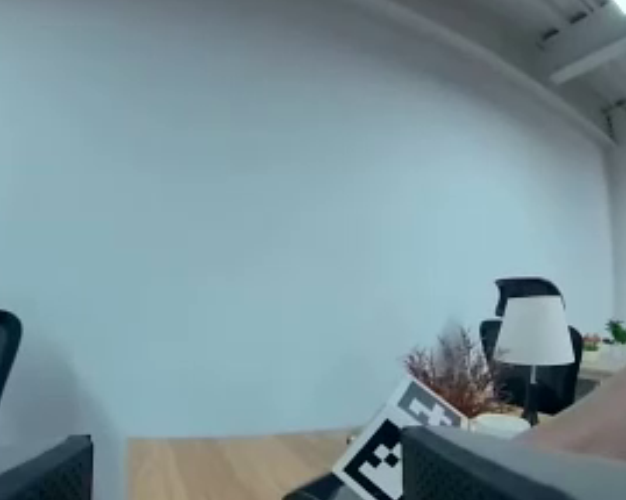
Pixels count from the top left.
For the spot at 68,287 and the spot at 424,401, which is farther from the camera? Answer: the spot at 68,287
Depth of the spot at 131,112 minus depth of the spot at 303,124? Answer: around -0.297 metres
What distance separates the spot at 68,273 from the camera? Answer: around 0.973 metres
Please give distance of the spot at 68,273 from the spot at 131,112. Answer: around 0.616 metres
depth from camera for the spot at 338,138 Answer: around 1.462 metres
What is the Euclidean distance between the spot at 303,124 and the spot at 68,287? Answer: around 1.083 metres
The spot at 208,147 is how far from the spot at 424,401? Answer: around 1.175 metres
